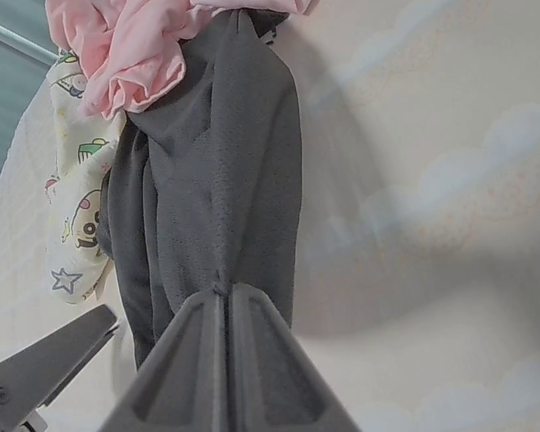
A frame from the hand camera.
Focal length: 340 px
Question: How far is pixel 493,307 located from pixel 420,34?
Options: 120 millimetres | 236 millimetres | 60 millimetres | 31 millimetres
Answer: 120 millimetres

Question: I'd like the distance from the camera to pixel 443,167.
Options: 225 millimetres | 671 millimetres | 388 millimetres | 130 millimetres
Answer: 130 millimetres

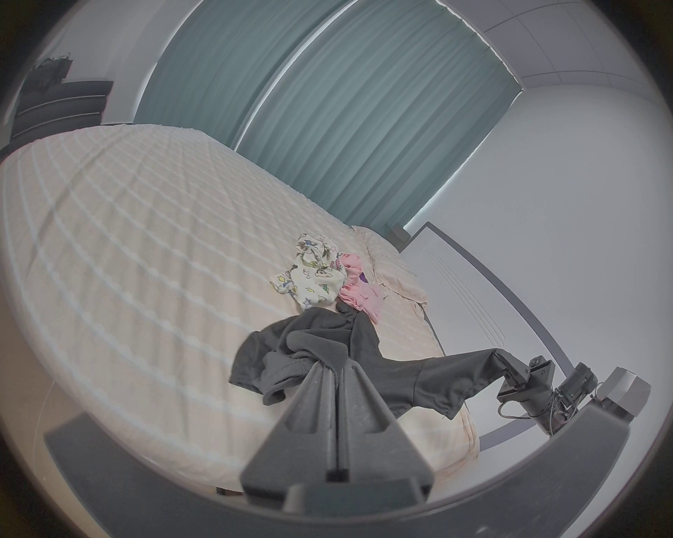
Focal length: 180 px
Question: How far is pixel 270,110 located from pixel 269,219?
Options: 626 millimetres | 2718 millimetres | 300 millimetres | 1304 millimetres
Answer: 1304 millimetres

Question: I'd like the distance from the camera to pixel 270,110.
Options: 4760 millimetres | 1904 millimetres | 3011 millimetres | 1204 millimetres
Answer: 1204 millimetres

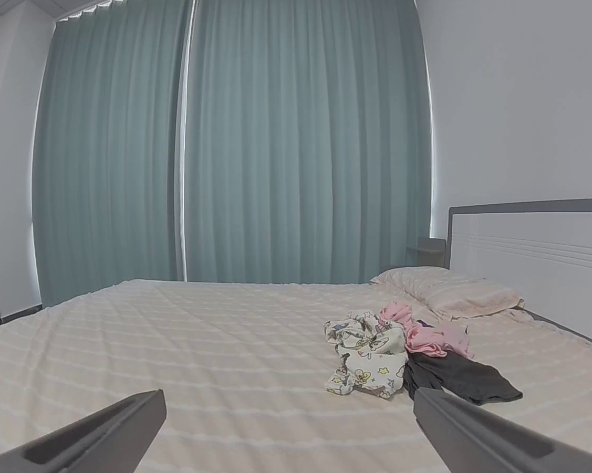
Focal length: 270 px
Question: How far is pixel 204,212 located from pixel 341,23?
Options: 1769 millimetres | 2539 millimetres | 3645 millimetres
Answer: 1769 millimetres

Question: I'd like the distance from the camera to pixel 267,157.
Options: 1852 millimetres | 3093 millimetres
Answer: 1852 millimetres

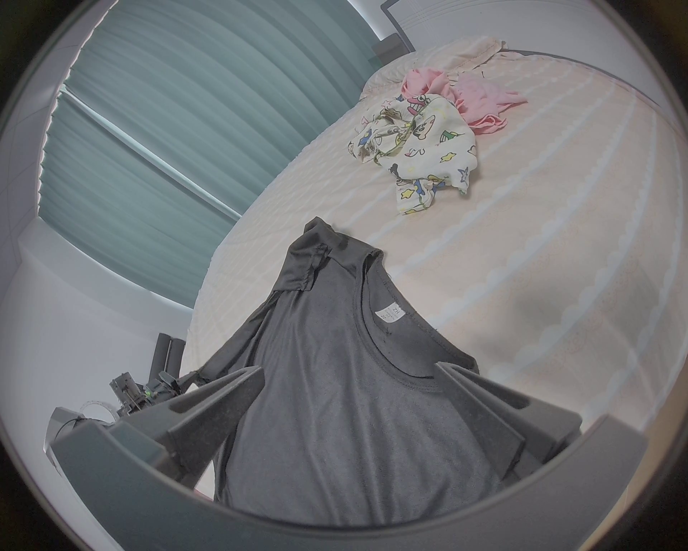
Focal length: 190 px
Question: How far is pixel 454,220 located from pixel 190,308?
Options: 2909 millimetres | 1499 millimetres
Answer: 2909 millimetres

Question: I'd like the distance from the camera to pixel 190,308.
Options: 1457 millimetres | 1036 millimetres | 2049 millimetres
Answer: 2049 millimetres

